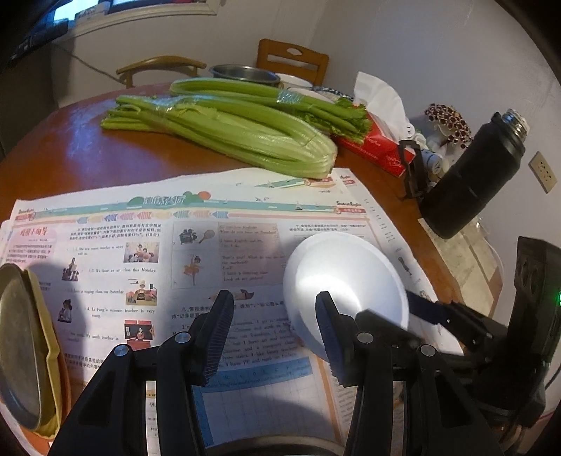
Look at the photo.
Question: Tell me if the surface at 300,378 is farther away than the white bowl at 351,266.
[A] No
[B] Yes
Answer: A

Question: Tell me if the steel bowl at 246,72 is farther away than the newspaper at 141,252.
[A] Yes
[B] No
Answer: A

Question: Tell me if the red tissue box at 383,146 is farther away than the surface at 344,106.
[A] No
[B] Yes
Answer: B

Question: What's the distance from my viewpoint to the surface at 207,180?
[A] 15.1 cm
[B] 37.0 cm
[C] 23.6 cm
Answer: C

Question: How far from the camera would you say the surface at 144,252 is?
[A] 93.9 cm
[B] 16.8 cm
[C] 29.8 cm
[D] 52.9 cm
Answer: B

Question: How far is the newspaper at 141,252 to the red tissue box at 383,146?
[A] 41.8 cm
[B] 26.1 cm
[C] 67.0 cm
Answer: A

